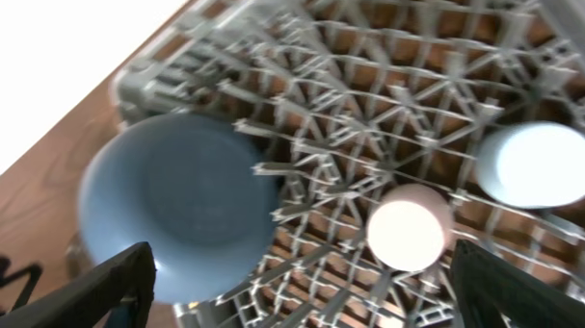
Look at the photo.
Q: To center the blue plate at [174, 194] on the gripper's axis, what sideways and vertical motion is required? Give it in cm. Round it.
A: 11 centimeters to the left / 7 centimeters down
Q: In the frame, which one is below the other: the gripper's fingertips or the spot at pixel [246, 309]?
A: The spot at pixel [246, 309]
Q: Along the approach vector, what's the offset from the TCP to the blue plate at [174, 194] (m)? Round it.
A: Roughly 0.16 meters
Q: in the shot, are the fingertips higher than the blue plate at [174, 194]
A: No
